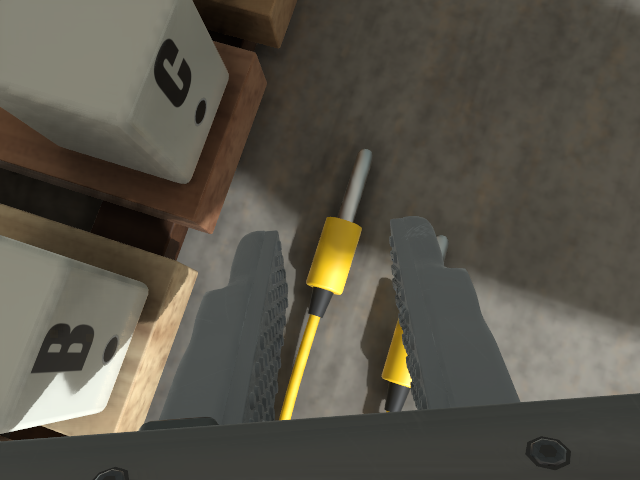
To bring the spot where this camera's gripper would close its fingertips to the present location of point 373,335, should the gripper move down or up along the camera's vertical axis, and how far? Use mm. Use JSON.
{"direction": "down", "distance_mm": 31}

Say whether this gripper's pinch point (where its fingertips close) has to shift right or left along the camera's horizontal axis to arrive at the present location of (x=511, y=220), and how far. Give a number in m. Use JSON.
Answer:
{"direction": "right", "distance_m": 0.068}

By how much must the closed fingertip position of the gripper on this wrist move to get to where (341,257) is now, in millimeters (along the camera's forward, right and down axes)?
(55, 3, 2)

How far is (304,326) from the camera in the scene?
228 millimetres

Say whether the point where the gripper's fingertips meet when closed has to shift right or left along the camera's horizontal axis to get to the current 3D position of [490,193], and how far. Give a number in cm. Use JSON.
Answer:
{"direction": "right", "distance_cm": 6.1}

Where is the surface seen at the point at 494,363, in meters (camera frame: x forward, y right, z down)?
(0.101, 0.029, 0.021)

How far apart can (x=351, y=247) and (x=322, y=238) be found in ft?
0.037

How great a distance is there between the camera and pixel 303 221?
23.5 centimetres

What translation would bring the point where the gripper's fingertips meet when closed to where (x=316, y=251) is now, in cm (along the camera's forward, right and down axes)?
(5.9, -0.6, 0.0)

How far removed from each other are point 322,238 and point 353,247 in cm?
1.2

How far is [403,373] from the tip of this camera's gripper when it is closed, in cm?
6.5

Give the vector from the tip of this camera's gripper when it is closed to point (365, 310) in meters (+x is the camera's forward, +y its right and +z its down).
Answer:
(0.063, 0.012, 0.022)

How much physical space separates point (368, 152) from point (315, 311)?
0.063m

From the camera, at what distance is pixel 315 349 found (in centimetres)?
22.6

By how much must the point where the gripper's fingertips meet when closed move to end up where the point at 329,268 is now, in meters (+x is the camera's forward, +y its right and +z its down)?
(0.053, -0.001, 0.006)

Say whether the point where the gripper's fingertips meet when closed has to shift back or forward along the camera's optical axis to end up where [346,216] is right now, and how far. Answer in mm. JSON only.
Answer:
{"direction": "forward", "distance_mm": 60}

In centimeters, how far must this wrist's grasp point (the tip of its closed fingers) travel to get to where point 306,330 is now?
6.3

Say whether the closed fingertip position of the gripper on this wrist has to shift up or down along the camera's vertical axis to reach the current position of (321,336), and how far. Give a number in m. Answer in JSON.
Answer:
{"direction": "down", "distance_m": 0.032}

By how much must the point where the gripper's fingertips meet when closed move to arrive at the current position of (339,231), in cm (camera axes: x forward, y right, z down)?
(5.5, 0.2, -0.8)

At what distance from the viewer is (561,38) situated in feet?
0.791
